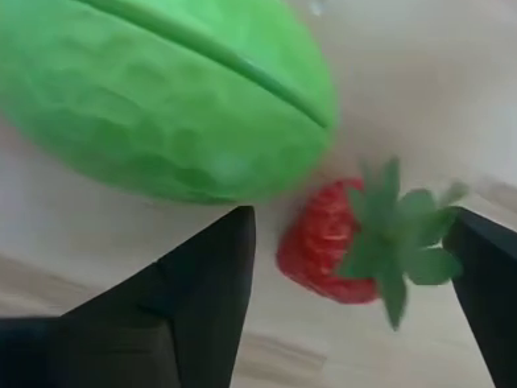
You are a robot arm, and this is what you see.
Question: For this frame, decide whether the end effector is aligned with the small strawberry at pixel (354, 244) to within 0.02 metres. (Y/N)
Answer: Y

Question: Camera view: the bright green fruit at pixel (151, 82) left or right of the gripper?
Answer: left

